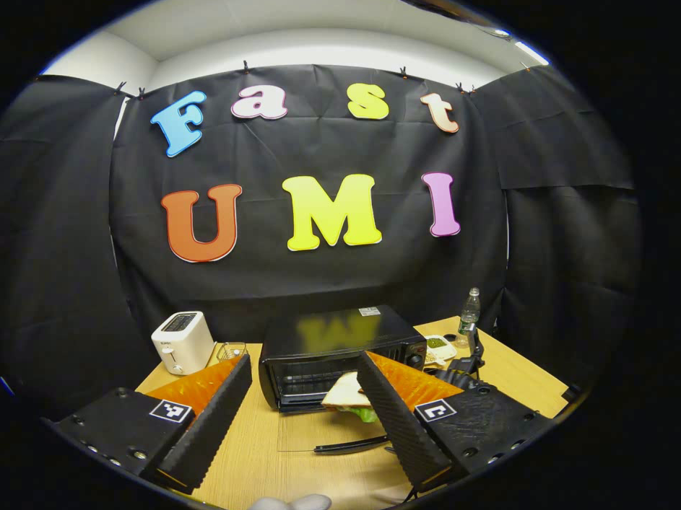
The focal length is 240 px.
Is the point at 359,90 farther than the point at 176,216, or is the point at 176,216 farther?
the point at 359,90

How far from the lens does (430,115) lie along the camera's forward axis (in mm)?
807

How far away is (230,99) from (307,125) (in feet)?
1.210

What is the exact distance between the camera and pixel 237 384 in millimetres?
102

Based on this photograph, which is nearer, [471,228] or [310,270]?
[310,270]

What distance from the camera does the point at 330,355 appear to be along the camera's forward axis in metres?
0.364

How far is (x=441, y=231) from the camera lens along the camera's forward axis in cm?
84.1

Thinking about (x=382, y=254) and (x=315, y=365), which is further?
(x=382, y=254)

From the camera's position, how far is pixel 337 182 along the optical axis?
2.609 ft

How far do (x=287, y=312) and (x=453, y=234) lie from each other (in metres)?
0.722

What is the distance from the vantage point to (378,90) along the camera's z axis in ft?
2.618

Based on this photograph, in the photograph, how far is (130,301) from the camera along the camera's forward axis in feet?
1.889

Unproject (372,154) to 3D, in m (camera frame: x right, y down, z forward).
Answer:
(0.135, -0.443, 0.814)

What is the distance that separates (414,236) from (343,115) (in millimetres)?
616

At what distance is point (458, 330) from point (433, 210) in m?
0.502

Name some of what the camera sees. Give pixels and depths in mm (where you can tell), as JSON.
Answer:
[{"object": "electric oven", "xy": [339, 347], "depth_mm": 390}, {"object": "sandwich", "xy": [349, 397]}, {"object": "white toaster", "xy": [182, 342], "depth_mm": 424}, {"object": "small clear container", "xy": [231, 350]}, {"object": "water bottle", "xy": [470, 310]}, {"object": "white divided dish", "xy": [442, 350], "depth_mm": 577}]

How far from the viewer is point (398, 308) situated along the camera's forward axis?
32.68 inches

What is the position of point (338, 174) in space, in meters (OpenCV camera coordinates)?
(-0.001, -0.333, 0.793)
